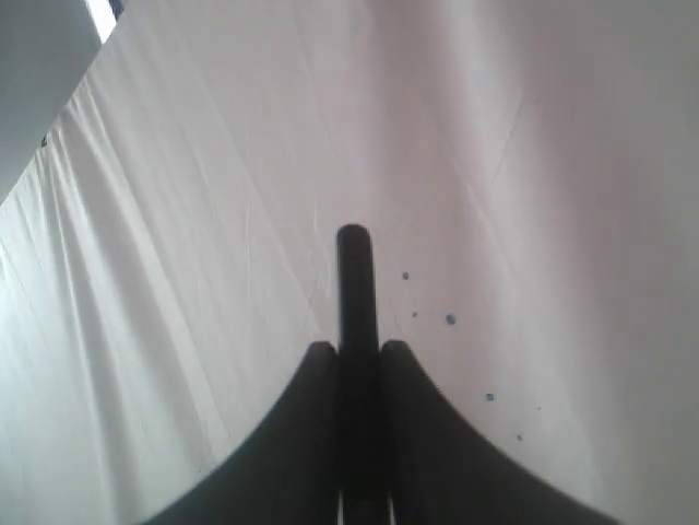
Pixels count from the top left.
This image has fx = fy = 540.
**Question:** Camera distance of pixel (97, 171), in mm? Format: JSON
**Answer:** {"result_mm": 995}

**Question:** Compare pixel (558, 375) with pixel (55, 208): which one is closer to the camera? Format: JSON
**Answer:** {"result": "pixel (558, 375)"}

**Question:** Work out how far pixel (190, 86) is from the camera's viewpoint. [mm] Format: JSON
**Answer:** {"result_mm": 769}

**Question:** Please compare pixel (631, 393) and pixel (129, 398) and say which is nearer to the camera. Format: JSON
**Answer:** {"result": "pixel (631, 393)"}

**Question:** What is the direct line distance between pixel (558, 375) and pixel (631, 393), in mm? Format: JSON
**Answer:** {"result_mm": 59}

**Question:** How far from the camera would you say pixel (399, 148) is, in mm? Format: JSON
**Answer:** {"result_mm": 546}

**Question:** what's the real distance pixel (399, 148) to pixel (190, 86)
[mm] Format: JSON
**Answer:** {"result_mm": 375}

